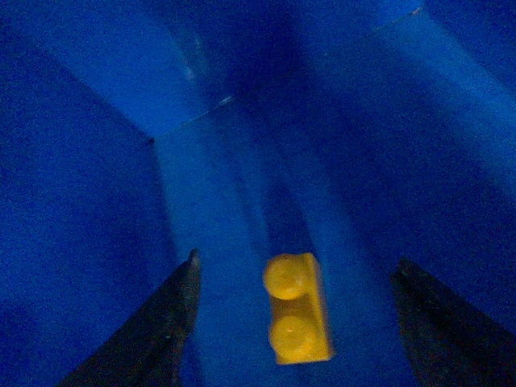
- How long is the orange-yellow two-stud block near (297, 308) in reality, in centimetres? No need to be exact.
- Physically, the orange-yellow two-stud block near (297, 308) is about 6 cm in length.
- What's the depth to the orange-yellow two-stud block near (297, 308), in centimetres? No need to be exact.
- The orange-yellow two-stud block near (297, 308) lies at roughly 20 cm from the camera.
